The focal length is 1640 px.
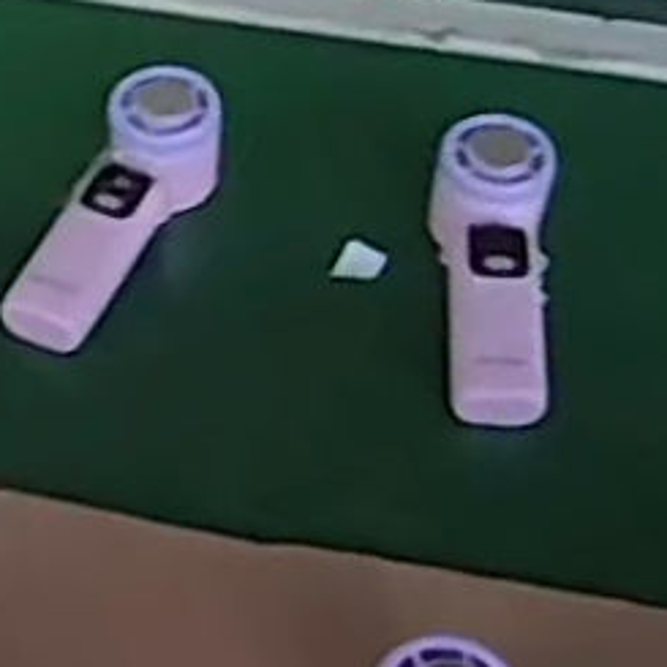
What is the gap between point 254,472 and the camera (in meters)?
0.785

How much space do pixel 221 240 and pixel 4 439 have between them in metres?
0.162

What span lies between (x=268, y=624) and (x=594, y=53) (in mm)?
445

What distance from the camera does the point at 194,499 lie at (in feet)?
2.563

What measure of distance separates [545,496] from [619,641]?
106mm

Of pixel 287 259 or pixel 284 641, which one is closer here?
pixel 284 641

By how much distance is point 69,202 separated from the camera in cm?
80.3

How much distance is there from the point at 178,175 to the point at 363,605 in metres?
0.255

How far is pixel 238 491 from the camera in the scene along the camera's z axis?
2.572ft

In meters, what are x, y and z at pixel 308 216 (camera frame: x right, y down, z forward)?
(-0.013, -0.061, 0.860)

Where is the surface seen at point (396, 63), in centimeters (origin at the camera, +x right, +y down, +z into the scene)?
(3.5, -15.5, 96.0)

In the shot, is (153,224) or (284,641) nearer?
(284,641)

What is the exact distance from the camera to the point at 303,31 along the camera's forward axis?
968 millimetres

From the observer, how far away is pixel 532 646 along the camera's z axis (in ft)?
2.230

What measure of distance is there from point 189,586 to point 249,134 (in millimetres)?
320

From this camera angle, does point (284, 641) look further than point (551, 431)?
No

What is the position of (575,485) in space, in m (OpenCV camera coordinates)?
(0.111, 0.070, 0.766)

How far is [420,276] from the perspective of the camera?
2.659 ft

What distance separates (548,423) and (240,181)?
22.8 centimetres

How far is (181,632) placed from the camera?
25.70 inches

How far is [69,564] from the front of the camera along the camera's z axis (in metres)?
0.652
